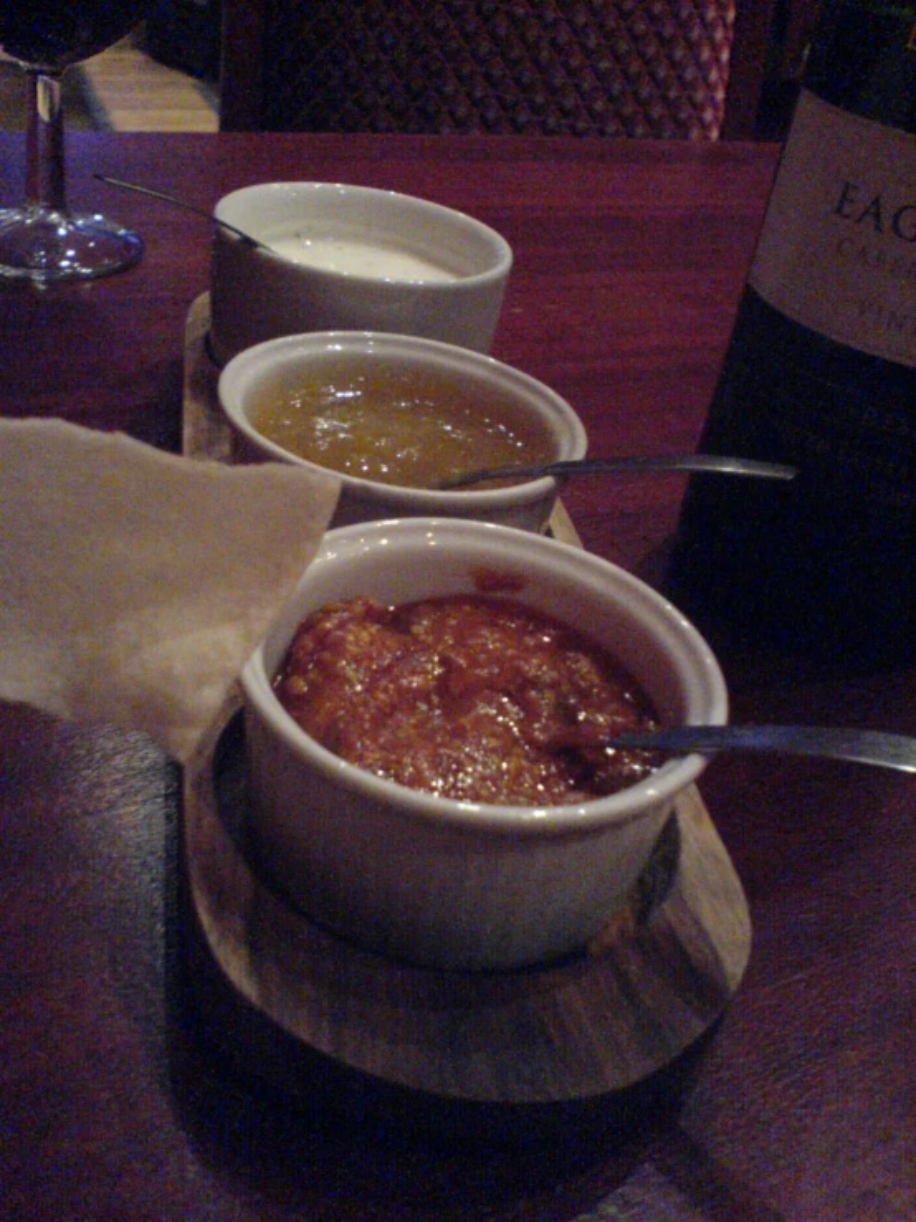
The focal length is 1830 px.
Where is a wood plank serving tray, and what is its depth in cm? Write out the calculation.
Position in the image: (462, 1012)
Edge pixels: (190, 768), (660, 1065)
Size in pixels = √((660 - 190)² + (1065 - 768)²) = 556 px
Physical size ≈ 9.0 cm
Depth = focal length × physical size / size in pixels = 1830 × 9.0 / 556 = 29.6 cm
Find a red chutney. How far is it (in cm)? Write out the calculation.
Position in the image: (465, 700)
Edge pixels: (286, 660), (650, 756)
Size in pixels = √((650 - 286)² + (756 - 660)²) = 376 px
Physical size ≈ 6.7 cm
Depth = focal length × physical size / size in pixels = 1830 × 6.7 / 376 = 32.6 cm
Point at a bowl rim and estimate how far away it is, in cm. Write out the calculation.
Position in the image: (465, 809)
Edge pixels: (257, 650), (723, 723)
Size in pixels = √((723 - 257)² + (723 - 650)²) = 472 px
Physical size ≈ 7.6 cm
Depth = focal length × physical size / size in pixels = 1830 × 7.6 / 472 = 29.5 cm
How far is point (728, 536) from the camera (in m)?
0.399
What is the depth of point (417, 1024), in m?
0.288
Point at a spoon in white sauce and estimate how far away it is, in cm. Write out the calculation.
Position in the image: (186, 207)
Edge pixels: (95, 174), (271, 247)
Size in pixels = √((271 - 95)² + (247 - 174)²) = 191 px
Physical size ≈ 5.4 cm
Depth = focal length × physical size / size in pixels = 1830 × 5.4 / 191 = 51.7 cm
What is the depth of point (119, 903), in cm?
30.9
